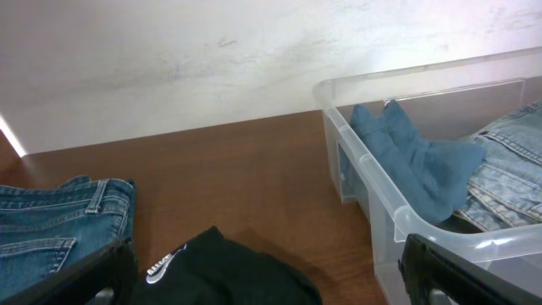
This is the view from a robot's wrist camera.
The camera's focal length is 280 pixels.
Q1. Which direction and how far sideways to align the fingertips with the container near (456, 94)?
A) 0.244 m right
B) 0.244 m left
A1. A

Q2. For alignment with the white logo, how much vertical motion in the tool frame does the gripper need?
A) 0.121 m down
B) 0.121 m up
A2. A

Q3. Lateral shift needed to align the end effector with the black garment near (218, 274)?
A) 0.046 m left
B) 0.046 m right
A3. A

Q4. Is the denim near (61, 223) within a radius of 0.22 m around the gripper fingertips?
A) No
B) Yes
A4. A

Q5. Does the end effector need a leftward or rightward shift to align with the white logo?
A) right
B) left
A5. B

